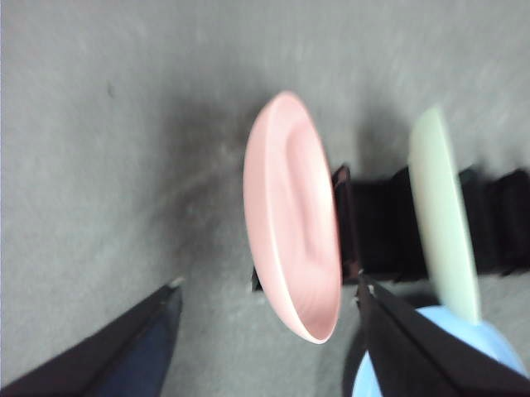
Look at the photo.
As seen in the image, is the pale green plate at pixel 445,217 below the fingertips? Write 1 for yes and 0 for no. 0
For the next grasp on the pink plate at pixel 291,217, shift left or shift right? right
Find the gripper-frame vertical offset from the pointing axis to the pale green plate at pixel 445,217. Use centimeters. 3.4 cm down
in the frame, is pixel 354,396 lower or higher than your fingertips lower
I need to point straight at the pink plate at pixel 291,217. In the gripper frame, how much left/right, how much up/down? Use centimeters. 1.9 cm right, then 7.3 cm down
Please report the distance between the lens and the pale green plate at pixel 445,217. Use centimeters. about 26.6 cm
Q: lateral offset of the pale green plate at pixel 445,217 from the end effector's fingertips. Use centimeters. 12.1 cm right
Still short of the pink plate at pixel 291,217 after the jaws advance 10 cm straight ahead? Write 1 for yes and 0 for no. 1
